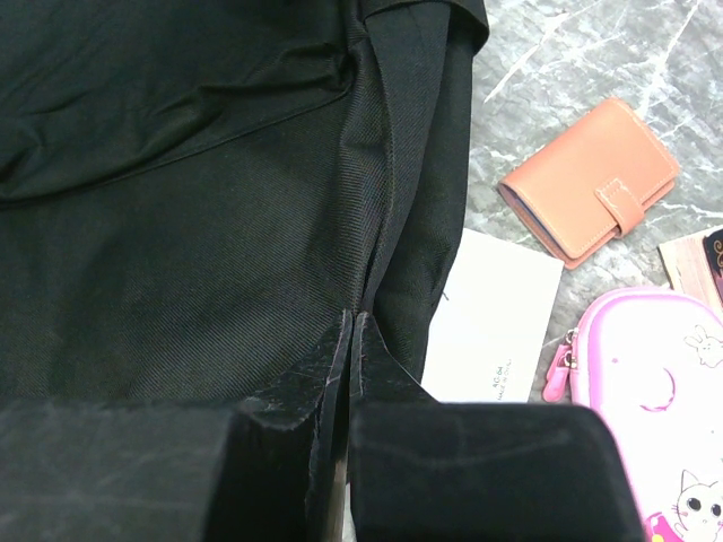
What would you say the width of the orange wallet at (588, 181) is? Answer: 11.0 cm
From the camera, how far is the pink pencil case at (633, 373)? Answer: 26.8 cm
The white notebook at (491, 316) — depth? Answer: 26.1 cm
